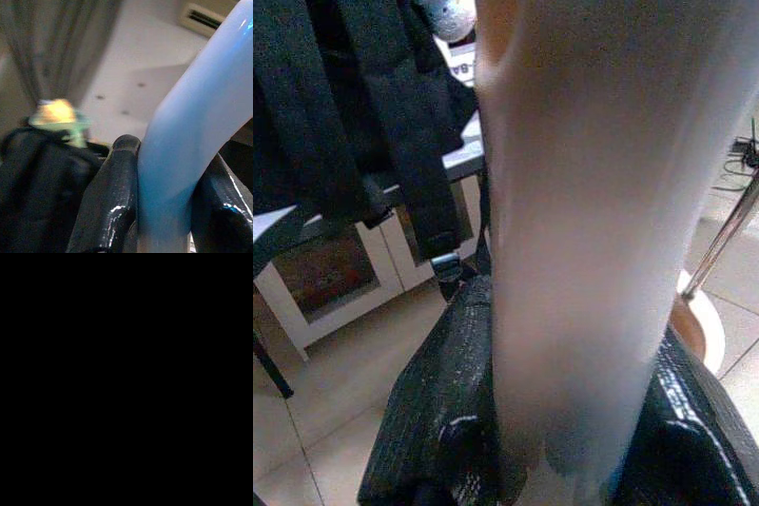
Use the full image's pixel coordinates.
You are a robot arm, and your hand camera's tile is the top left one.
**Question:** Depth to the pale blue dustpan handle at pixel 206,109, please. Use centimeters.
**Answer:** 5.9

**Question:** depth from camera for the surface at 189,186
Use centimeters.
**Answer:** 6.5

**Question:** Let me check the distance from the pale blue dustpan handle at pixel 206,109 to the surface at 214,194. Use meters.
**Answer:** 0.024

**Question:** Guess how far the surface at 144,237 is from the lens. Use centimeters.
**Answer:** 7.5

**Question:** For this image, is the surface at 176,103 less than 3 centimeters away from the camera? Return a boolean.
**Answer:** False

